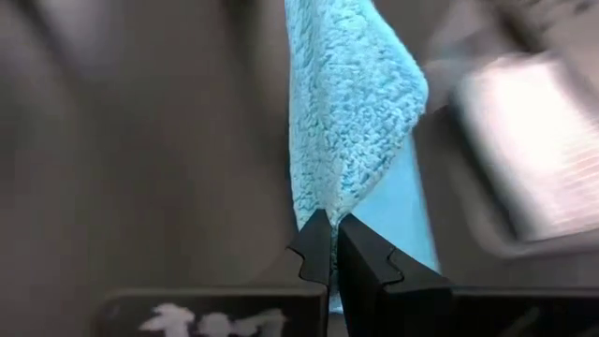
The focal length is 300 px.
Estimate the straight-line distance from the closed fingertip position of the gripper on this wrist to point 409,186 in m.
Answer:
0.195

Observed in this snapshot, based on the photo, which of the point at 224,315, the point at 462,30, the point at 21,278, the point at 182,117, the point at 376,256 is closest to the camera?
the point at 224,315

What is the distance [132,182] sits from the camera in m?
0.275

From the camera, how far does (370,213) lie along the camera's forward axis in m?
0.263

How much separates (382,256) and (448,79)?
34.1cm

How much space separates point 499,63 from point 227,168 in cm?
28.7

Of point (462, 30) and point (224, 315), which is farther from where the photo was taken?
point (462, 30)

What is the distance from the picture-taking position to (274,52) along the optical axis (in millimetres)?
360

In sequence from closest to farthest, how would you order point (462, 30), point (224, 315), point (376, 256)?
1. point (224, 315)
2. point (376, 256)
3. point (462, 30)

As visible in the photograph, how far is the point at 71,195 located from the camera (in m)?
0.267

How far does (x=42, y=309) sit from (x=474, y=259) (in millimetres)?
342

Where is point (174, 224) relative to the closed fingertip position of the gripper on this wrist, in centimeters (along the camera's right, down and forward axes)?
(-11.9, 2.7, 14.9)

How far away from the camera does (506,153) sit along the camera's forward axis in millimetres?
265

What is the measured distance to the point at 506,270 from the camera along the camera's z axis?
0.815 feet

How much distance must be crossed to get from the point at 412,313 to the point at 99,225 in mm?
282

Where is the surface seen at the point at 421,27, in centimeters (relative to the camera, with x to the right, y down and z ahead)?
(15.9, -18.8, 39.3)

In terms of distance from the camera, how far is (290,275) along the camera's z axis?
0.061m

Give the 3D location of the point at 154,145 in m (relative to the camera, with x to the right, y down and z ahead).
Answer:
(-0.143, -0.025, 0.295)

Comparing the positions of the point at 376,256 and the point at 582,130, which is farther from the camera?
the point at 582,130

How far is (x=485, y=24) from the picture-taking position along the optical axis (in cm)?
39.9

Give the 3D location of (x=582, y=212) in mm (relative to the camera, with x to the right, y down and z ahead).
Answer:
(228, 33, 242)

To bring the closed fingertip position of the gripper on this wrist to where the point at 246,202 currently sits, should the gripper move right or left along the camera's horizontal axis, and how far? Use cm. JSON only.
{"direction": "left", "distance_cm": 5.8}

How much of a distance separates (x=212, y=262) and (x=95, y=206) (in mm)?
119

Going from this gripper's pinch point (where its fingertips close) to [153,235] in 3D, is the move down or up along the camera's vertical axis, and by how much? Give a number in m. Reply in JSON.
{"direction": "down", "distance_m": 0.036}

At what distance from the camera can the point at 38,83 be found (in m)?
0.326

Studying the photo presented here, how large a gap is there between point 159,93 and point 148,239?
0.533 feet

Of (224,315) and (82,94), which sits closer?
(224,315)
